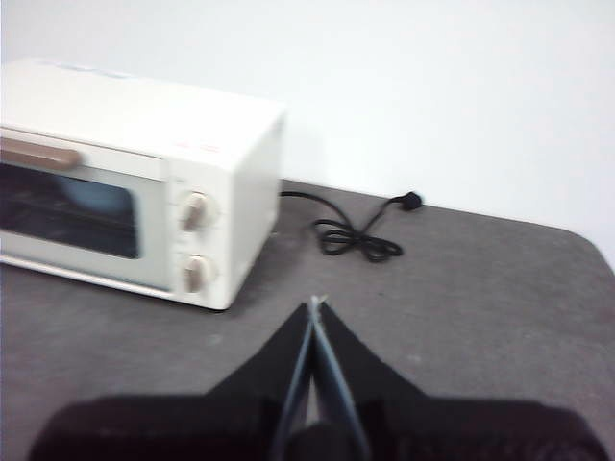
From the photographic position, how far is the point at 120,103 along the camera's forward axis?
475mm

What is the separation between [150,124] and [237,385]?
409 mm

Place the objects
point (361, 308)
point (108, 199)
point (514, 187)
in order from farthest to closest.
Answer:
1. point (514, 187)
2. point (361, 308)
3. point (108, 199)

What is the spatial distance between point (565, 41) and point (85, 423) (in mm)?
768

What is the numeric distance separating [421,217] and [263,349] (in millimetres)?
702

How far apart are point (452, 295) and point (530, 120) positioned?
0.33 metres

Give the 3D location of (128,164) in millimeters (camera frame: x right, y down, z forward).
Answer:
(-171, -59, 397)

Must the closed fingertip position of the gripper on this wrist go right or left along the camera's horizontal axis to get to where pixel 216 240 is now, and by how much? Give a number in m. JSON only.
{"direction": "left", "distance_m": 0.097}

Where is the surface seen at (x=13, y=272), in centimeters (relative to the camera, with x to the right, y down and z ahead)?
(-36.3, 5.2, 52.3)

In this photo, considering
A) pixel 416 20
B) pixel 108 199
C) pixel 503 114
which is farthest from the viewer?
pixel 503 114

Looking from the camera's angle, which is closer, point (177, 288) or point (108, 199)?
point (108, 199)

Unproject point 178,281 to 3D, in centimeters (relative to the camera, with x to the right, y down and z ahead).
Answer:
(-14.7, 5.7, 46.4)

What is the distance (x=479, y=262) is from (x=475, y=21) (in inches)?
14.21

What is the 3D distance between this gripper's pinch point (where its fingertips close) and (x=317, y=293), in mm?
434

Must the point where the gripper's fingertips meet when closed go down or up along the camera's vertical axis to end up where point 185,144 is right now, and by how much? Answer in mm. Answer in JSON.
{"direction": "up", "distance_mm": 105}

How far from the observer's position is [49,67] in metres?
0.55

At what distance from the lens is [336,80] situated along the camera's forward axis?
721 millimetres

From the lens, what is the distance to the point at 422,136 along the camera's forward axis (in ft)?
2.45

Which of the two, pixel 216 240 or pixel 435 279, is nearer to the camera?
pixel 216 240

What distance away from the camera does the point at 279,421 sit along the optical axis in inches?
2.82

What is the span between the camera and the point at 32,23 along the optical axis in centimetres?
75.3

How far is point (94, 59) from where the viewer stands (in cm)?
77.1

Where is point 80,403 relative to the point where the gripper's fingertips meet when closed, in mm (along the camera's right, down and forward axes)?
(-213, 133, 260)

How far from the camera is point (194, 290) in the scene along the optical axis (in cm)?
44.7

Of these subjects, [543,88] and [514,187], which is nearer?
[543,88]

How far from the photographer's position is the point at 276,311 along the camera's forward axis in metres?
0.53

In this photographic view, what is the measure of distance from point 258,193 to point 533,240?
50.5 cm
